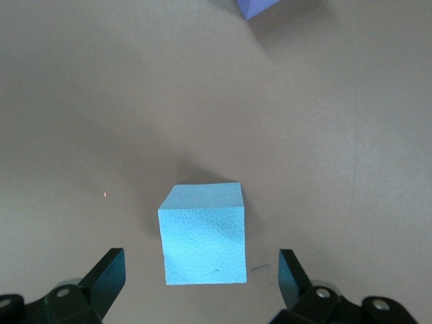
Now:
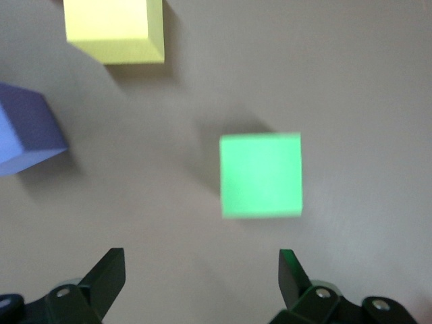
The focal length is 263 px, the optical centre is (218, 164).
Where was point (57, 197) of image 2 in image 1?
[297, 49]
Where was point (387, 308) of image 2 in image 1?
on the gripper
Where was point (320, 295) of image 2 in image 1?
on the gripper
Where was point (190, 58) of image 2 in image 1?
out of view
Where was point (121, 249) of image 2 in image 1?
on the gripper
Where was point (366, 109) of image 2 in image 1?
out of view
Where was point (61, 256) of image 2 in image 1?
[298, 126]
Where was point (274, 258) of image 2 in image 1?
out of view
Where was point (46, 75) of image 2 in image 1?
out of view
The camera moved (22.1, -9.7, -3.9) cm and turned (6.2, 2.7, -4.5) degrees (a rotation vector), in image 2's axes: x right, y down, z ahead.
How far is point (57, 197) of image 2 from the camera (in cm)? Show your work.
Match in image 1: (297, 49)
Lens distortion: small
With the camera's turn undone = (297, 49) rotated by (-6.2, -2.7, 4.5) degrees = (288, 88)
Shift in x = 288 - 57 = 231 px
Pixels from centre = 288 - 218 = 70 px
Depth = (focal length * move right - pixels from centre * move ahead) / shift = (263 * 22.1 - 70 * (-3.9)) / 231 = (5812.3 - (-273)) / 231 = 6085.3 / 231 = 26.3 cm
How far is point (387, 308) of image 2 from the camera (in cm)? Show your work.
Match in image 1: it moves with the camera, so can't triangulate
Depth by eye ~ 9.3 cm
